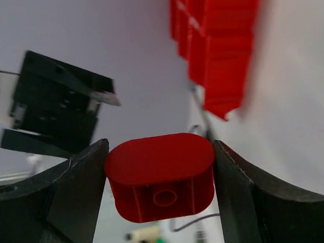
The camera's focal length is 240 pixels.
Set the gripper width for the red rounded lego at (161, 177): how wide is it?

Just about 5.6 cm.

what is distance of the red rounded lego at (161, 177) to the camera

Its depth is about 12.4 cm.

